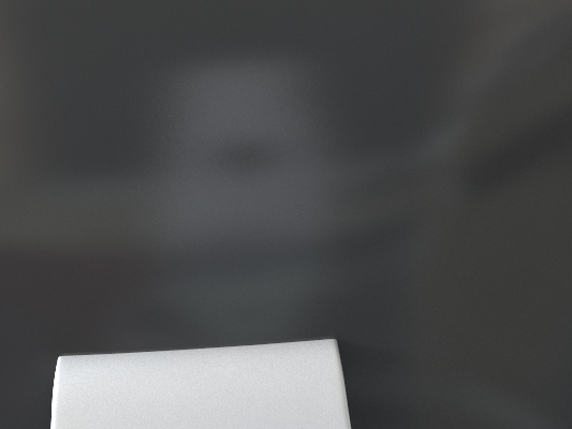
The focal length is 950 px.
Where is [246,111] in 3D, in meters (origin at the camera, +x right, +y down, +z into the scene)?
(-0.01, -0.04, 0.33)

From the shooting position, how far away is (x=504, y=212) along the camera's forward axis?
35cm

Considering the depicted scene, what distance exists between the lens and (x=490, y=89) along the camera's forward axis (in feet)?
1.10

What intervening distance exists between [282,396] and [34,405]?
0.32 feet

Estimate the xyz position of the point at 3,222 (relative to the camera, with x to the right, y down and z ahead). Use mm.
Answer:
(-102, 3, 343)

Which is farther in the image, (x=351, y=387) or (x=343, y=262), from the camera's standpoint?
(x=351, y=387)

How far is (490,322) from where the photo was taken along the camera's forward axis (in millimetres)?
373

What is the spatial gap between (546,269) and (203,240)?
0.13 m

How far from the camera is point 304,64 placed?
0.33 meters

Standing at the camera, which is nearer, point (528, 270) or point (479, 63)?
point (479, 63)

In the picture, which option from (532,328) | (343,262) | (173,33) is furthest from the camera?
(532,328)

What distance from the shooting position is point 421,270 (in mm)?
360

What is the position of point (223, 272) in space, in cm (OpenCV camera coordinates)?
(-2, 2, 35)

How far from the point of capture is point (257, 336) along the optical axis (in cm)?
37

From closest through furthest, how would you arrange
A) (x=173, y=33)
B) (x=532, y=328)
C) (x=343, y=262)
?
(x=173, y=33), (x=343, y=262), (x=532, y=328)

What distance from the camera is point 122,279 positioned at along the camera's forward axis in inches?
13.9

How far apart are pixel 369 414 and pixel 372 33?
0.15 meters

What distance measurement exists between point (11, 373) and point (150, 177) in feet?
0.32

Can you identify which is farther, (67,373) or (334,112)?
(67,373)

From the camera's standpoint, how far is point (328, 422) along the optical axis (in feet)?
1.18

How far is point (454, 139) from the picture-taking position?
1.11 feet

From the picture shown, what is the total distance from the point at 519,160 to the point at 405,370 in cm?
9

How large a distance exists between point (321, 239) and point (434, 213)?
0.14 ft
